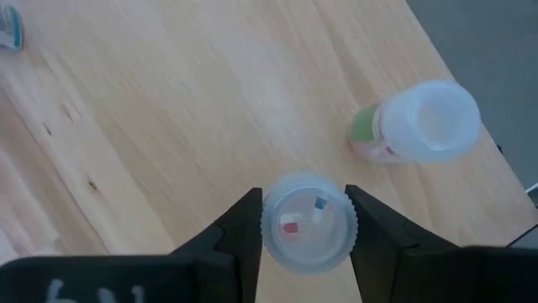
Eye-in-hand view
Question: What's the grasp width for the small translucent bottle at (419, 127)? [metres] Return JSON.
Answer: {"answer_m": 0.030}

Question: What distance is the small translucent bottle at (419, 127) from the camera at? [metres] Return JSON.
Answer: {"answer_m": 0.103}

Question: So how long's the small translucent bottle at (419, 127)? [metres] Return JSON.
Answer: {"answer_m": 0.061}

